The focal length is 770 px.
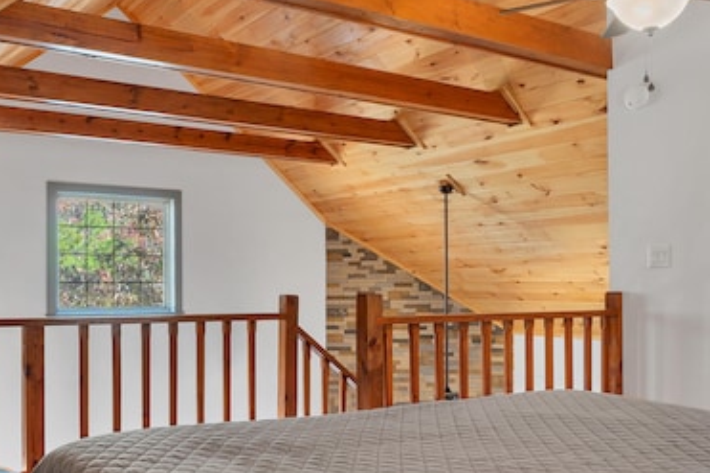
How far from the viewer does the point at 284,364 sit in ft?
14.2

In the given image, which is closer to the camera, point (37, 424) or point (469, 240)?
point (37, 424)

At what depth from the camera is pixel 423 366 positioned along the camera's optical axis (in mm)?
7443

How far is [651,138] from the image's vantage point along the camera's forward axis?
3.81 m

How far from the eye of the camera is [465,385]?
475 centimetres

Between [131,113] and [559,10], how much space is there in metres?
2.69

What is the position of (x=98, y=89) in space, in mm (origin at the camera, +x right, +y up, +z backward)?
(-1562, 891, -4780)

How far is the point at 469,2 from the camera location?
3.48 metres

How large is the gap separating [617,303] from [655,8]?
183 centimetres

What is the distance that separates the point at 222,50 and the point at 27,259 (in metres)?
2.54

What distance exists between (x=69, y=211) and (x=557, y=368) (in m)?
4.07

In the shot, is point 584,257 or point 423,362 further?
point 423,362

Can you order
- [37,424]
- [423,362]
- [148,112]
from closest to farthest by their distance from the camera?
[37,424] < [148,112] < [423,362]

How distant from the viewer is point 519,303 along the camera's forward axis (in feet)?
22.9

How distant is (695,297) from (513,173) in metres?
2.10

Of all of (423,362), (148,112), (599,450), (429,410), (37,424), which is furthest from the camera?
(423,362)

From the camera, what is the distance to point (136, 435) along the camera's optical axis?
5.00 feet

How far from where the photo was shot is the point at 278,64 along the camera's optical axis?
14.0 feet

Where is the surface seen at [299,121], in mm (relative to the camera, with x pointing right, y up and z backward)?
(-389, 797, -5495)

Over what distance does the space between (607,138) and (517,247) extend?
206cm

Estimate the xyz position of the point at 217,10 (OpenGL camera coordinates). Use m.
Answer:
(-0.94, 1.53, -5.39)

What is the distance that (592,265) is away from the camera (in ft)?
18.9

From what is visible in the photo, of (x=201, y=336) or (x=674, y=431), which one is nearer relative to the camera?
(x=674, y=431)
